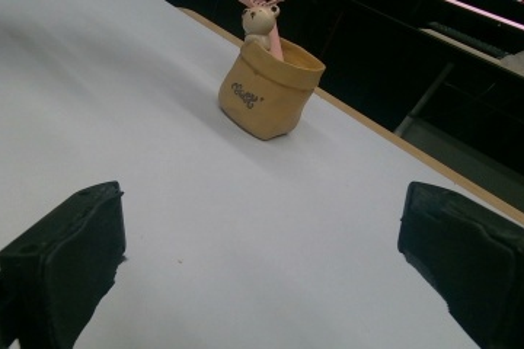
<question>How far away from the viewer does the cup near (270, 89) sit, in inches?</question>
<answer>roughly 10.8 inches</answer>
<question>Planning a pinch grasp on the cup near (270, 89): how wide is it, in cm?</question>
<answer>roughly 7.6 centimetres</answer>
